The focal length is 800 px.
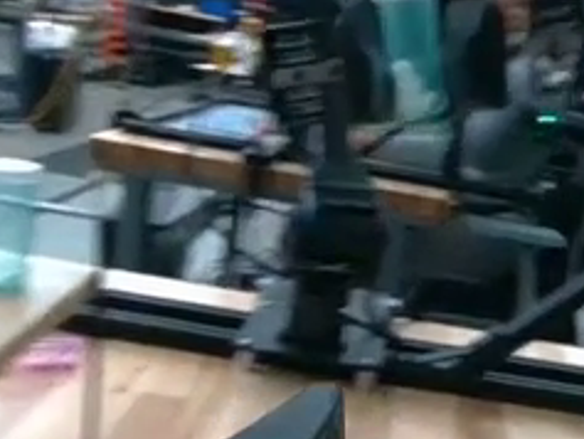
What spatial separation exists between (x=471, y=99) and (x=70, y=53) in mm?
5068

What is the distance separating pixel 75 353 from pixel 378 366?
10.23 inches

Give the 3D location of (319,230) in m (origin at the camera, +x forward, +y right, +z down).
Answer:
(0.704, 0.026, 0.010)

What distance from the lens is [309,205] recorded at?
0.701m

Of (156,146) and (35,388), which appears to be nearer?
(35,388)

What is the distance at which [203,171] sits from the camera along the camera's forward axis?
1.774 m

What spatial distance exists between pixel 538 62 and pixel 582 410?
0.394 metres

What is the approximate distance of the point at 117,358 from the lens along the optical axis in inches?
28.26

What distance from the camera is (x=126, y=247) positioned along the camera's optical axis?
1935 mm

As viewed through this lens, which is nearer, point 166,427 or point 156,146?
point 166,427

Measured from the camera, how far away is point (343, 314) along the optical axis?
29.10 inches

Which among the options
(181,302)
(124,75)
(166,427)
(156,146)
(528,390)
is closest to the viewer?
(166,427)

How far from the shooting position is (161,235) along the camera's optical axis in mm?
2013

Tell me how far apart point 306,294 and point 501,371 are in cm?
20.2

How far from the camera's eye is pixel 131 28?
5.188 meters

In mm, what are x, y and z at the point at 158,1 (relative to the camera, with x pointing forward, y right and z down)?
(5144, -773, -1307)

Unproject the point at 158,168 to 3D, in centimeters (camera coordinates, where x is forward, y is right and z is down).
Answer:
(177.4, -27.2, -10.3)

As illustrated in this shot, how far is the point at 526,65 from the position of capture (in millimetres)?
441

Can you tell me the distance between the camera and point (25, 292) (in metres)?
0.423

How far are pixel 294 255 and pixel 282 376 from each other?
10.8 centimetres

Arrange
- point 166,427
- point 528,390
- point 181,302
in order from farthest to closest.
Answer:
point 181,302 → point 528,390 → point 166,427

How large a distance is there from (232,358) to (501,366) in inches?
9.99
